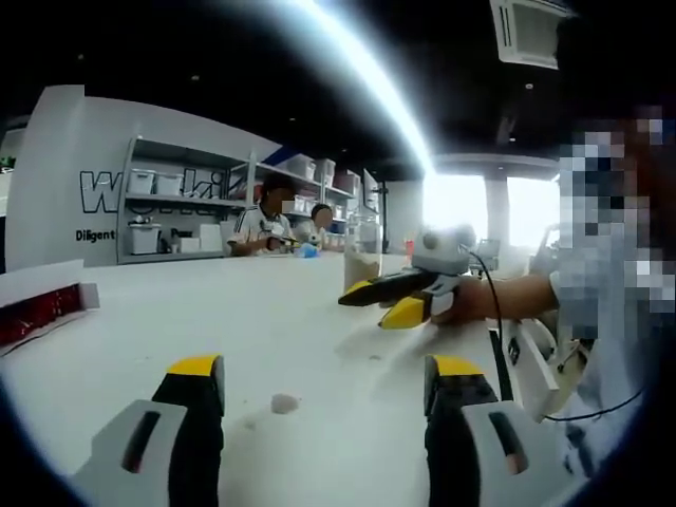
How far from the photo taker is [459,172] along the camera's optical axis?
4571mm

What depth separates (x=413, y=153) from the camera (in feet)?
15.005

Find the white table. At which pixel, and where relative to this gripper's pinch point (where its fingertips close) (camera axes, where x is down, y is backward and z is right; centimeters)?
[264,316], offset (5.1, -23.5, -11.8)

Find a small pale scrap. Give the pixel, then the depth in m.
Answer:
(283,402), 0.149 m

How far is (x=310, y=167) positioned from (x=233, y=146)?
4.665ft

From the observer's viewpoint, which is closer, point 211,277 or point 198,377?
point 198,377

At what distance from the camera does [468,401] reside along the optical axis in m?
0.059

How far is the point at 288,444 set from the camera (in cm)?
10.3

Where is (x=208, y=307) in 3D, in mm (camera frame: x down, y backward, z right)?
(99, -378, -246)

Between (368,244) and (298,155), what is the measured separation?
150.99 inches

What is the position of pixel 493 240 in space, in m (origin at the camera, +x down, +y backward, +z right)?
(-0.338, -3.663, 3.197)

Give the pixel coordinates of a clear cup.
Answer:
[362, 251]

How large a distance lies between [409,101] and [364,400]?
150.52 inches

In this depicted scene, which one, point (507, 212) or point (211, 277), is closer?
point (211, 277)

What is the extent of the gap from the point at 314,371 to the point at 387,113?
13.144ft

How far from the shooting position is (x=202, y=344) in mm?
237

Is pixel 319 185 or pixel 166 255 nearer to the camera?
pixel 166 255

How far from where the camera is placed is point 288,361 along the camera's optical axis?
220 millimetres

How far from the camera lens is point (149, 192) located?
5.059 ft

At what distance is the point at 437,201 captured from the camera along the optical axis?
16.121 ft
